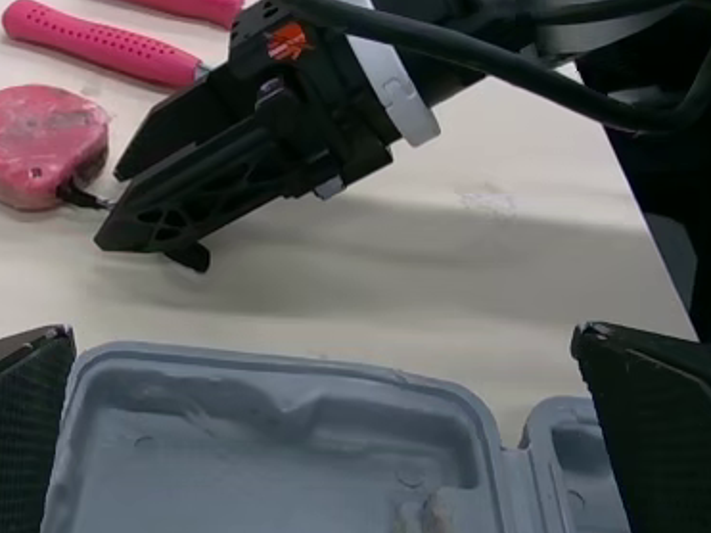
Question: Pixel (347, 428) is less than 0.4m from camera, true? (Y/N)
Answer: Y.

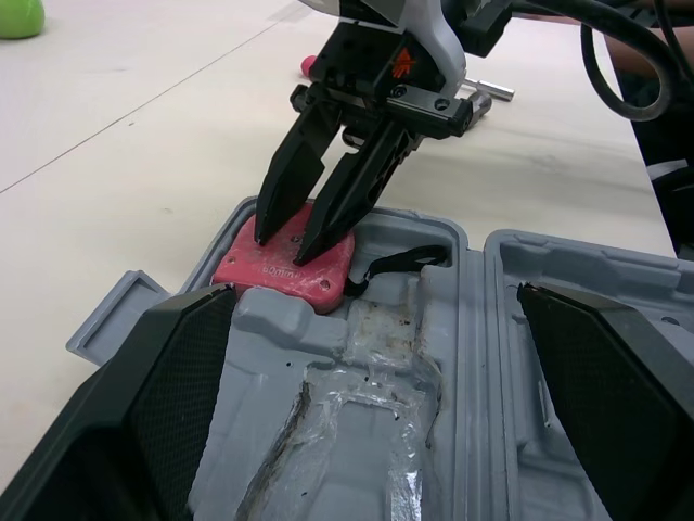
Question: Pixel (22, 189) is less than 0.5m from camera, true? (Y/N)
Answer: Y.

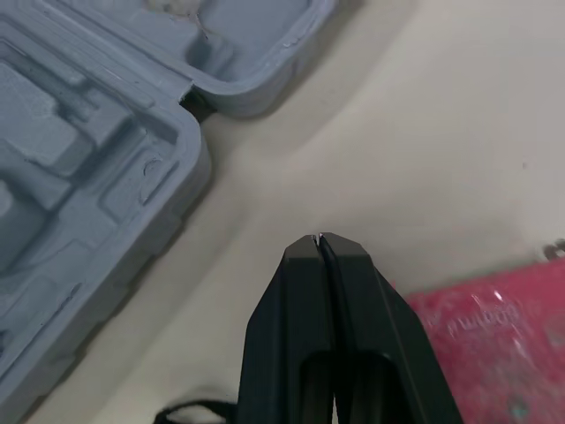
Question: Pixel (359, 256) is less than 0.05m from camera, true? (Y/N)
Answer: N.

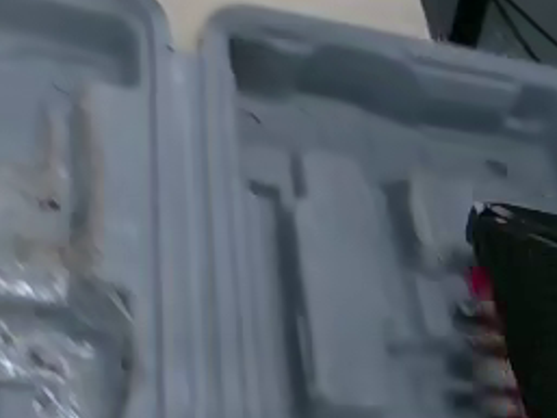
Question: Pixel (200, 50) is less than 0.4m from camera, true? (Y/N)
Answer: Y.

